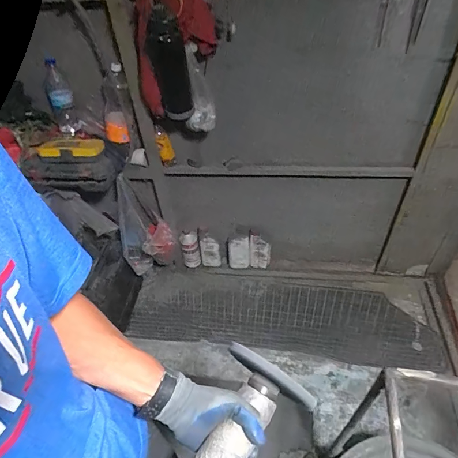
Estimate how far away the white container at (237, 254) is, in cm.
163.2
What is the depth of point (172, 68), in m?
0.949
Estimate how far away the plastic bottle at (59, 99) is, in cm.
119.9
